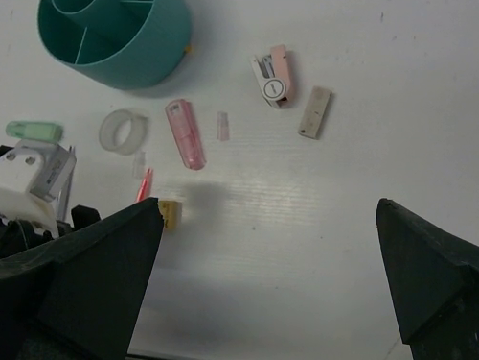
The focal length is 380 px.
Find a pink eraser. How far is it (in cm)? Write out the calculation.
Pixel: (186, 133)
Edge pixels: (176, 99), (197, 170)
Apparent span = √((197 - 176)² + (170 - 99)²) = 74 px
Physical span ≈ 8.7 cm
Distance = focal length × physical span / apparent span = 380 × 8.7 / 74 = 44.7 cm
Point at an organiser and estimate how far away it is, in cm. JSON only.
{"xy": [112, 12], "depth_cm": 38.0}
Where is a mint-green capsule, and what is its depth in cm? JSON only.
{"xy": [34, 131], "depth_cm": 48.3}
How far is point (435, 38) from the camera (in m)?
0.388
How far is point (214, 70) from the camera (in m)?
0.446
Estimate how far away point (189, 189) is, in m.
0.425
